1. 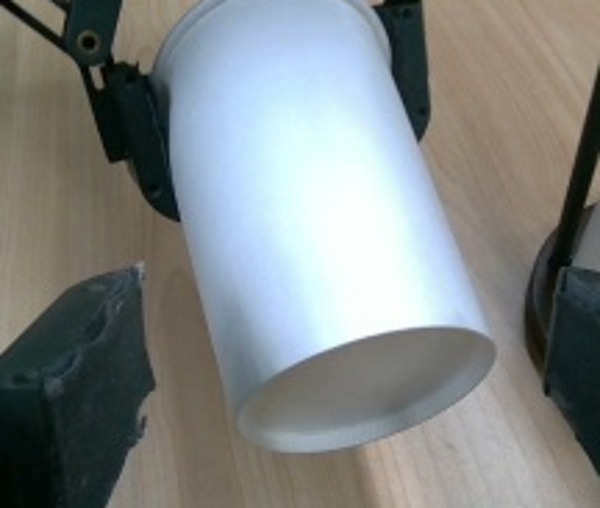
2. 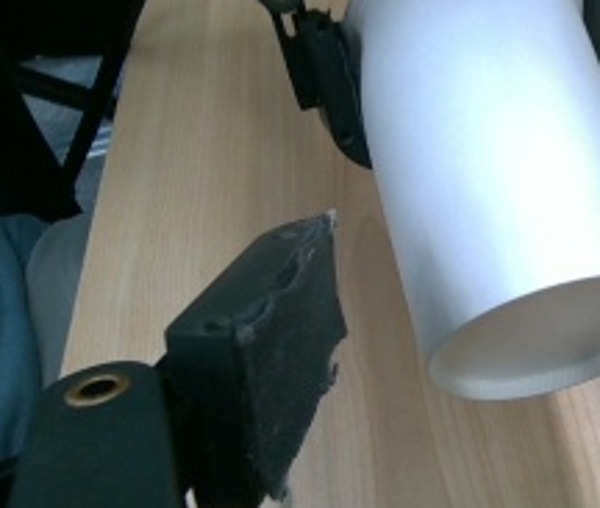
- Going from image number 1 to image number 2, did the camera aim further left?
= yes
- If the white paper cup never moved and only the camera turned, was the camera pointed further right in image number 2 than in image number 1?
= no
